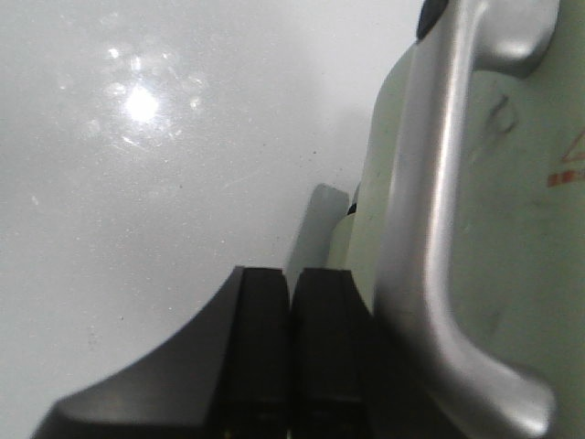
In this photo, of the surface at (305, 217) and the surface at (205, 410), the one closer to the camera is the surface at (205, 410).
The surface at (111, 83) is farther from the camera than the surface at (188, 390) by 24.4 cm.
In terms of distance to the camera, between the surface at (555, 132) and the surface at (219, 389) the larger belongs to the surface at (555, 132).
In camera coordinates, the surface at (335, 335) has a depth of 8.8 cm.
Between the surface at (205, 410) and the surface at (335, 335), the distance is 3.1 cm.
